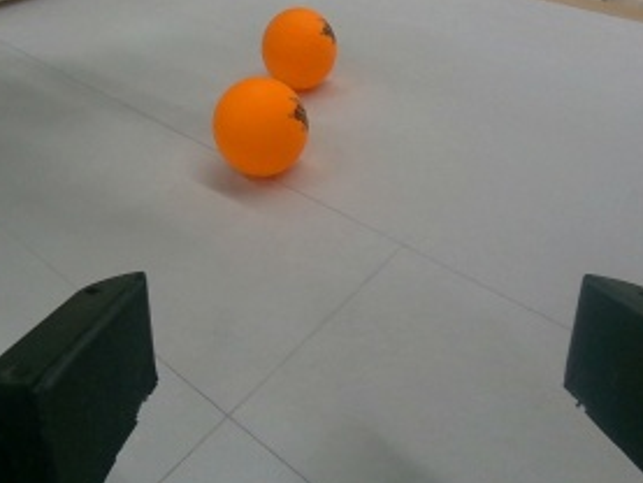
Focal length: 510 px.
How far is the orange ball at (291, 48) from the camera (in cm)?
26.2
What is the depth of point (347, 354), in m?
0.16
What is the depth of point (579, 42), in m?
0.33
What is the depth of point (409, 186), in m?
0.22
